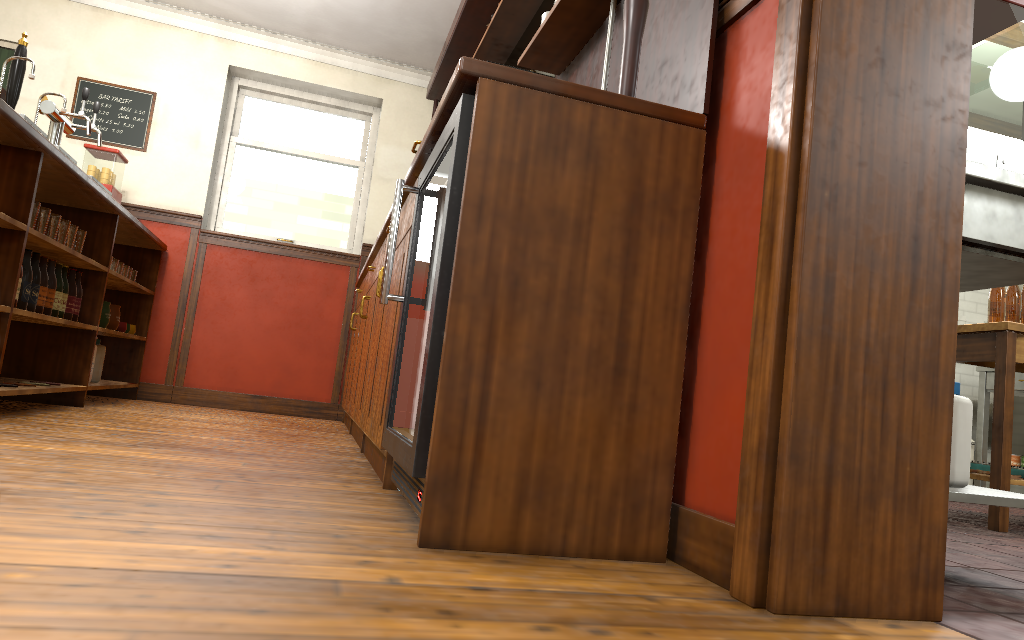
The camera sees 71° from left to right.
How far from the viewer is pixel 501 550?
4.230 ft

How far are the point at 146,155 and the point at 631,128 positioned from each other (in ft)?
13.197

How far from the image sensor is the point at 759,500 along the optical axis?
1.126 meters

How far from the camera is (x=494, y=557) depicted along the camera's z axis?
49.17 inches

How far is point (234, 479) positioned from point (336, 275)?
3.088 meters

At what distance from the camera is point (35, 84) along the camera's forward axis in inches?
171.29

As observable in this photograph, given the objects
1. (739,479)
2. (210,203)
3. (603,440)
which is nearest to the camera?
(739,479)

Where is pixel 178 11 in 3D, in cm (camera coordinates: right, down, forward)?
(-211.2, -195.3, 454.5)

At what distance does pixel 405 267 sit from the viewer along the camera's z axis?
6.481 ft

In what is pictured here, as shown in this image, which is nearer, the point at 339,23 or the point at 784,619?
the point at 784,619

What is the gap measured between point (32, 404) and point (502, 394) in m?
2.819

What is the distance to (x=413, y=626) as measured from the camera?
838 millimetres

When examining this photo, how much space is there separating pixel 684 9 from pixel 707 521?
1.117 metres

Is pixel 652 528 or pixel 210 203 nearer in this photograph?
pixel 652 528

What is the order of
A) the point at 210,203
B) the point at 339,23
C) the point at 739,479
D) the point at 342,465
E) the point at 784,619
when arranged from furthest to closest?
1. the point at 210,203
2. the point at 339,23
3. the point at 342,465
4. the point at 739,479
5. the point at 784,619

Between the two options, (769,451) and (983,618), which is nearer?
(769,451)

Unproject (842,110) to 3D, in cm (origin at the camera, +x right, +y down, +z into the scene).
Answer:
(54.7, -34.6, 118.7)

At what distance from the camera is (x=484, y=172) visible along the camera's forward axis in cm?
133.3

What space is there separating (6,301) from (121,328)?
66.56 inches

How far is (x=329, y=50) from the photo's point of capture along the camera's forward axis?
4.790 meters

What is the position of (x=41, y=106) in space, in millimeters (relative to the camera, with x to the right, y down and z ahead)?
(-1922, -872, 2932)

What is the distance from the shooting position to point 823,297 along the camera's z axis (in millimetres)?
1150

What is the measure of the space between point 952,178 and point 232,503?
1.477m
